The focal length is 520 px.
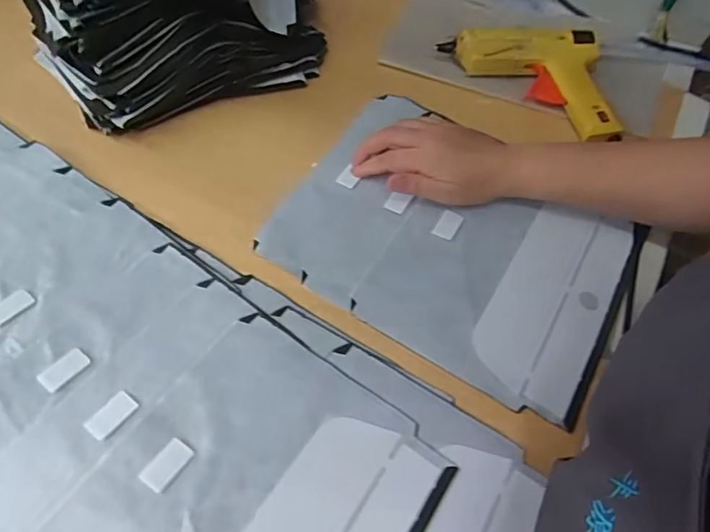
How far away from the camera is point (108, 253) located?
44.1cm

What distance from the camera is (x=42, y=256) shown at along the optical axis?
1.423 ft

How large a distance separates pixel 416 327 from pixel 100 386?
0.799 ft

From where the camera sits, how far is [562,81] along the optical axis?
57.7 cm

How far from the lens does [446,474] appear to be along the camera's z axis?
365mm

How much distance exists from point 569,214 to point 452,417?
0.775 ft

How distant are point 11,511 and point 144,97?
0.363 metres

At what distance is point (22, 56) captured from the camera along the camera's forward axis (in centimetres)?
56.5

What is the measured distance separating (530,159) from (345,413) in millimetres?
278

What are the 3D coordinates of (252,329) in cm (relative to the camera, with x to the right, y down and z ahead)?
(-8.1, 5.0, 40.7)

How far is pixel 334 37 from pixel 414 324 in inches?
15.29

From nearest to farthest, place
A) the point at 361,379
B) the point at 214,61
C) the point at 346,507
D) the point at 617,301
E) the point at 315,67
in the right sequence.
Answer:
the point at 346,507
the point at 361,379
the point at 617,301
the point at 214,61
the point at 315,67

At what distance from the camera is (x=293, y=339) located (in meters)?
0.410

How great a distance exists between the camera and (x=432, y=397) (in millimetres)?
398

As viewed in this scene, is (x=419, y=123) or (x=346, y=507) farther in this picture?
(x=419, y=123)

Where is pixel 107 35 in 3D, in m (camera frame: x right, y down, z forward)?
(-0.241, -0.224, 0.502)

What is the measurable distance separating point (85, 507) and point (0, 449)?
7.3cm

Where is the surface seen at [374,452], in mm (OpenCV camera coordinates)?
(14, 133, 368)

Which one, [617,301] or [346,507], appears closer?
[346,507]

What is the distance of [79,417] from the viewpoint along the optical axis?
355 mm

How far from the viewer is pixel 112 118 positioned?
19.80 inches

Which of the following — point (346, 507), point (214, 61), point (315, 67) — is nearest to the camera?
point (346, 507)

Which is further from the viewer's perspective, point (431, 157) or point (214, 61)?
point (214, 61)
